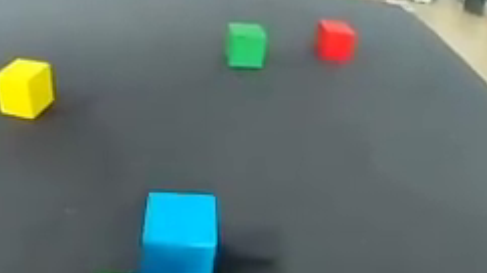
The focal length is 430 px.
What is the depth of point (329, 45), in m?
0.380
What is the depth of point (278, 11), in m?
0.488
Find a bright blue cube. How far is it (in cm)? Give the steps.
Position in the image: (180, 229)
Endpoints: (143, 235), (216, 235)
Apparent size = 216 - 143 = 73 px
Actual size ≈ 2.9 cm
Distance = focal length * actual size / apparent size = 430 * 2.9 / 73 = 17.1 cm
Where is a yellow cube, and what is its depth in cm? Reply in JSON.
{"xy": [23, 85], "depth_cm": 27.0}
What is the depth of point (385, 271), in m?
0.191
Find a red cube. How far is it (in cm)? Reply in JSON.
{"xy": [337, 39], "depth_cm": 37.6}
